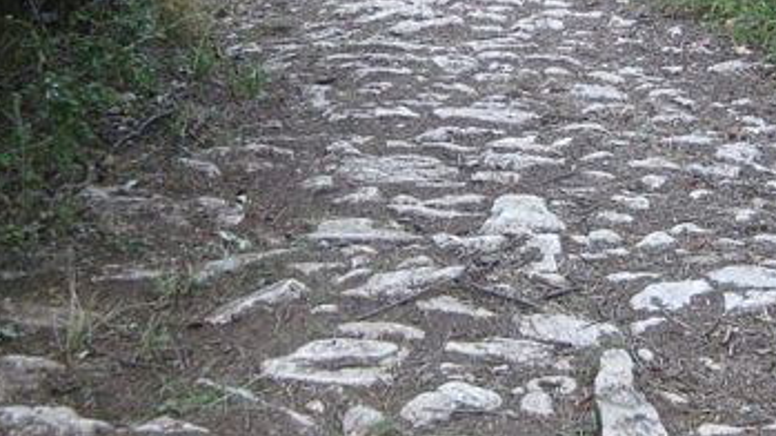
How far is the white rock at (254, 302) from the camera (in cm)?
360.7
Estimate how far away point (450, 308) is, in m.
3.584
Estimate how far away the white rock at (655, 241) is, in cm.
415.2
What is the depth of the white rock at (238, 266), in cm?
385.0
